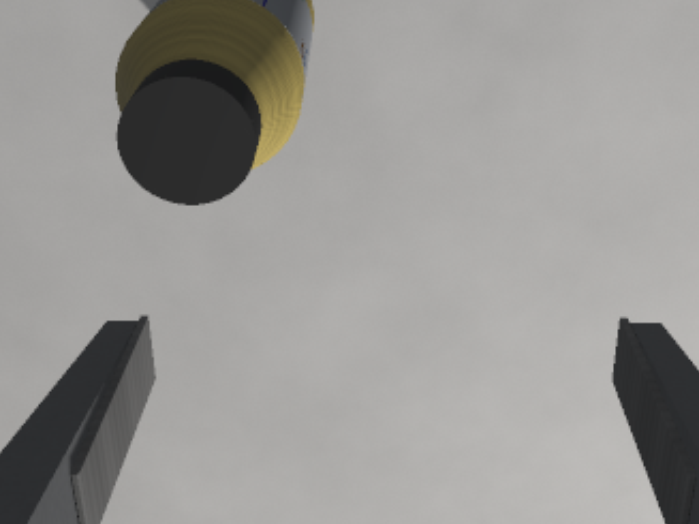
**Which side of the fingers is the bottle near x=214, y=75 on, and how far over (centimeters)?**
Roughly 3.7 centimeters left for the bottle near x=214, y=75.

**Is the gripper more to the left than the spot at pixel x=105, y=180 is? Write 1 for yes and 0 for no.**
0

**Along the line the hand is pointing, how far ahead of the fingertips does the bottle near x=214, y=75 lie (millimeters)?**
Looks like 66 millimeters.

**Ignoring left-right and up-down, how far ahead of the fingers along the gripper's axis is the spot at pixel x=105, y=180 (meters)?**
Still 0.170 meters.

